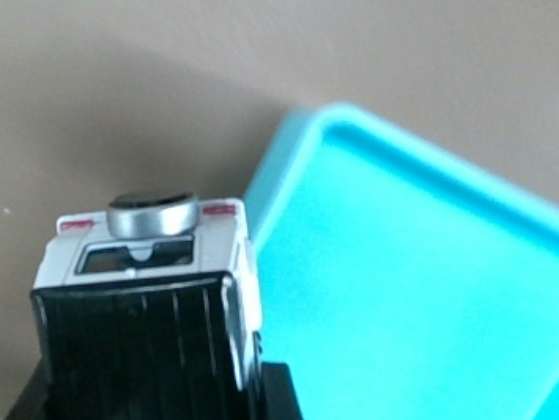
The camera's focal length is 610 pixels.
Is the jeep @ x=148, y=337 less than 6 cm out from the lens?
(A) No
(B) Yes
A

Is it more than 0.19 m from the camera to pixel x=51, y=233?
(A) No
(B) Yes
B

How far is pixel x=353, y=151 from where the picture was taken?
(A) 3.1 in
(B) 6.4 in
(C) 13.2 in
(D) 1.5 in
C

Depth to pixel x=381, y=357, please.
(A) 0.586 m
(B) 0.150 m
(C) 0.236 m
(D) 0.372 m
D

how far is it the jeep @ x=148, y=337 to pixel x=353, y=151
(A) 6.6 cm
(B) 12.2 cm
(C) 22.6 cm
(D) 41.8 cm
C

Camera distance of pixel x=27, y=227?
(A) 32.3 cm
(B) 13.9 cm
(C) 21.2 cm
A

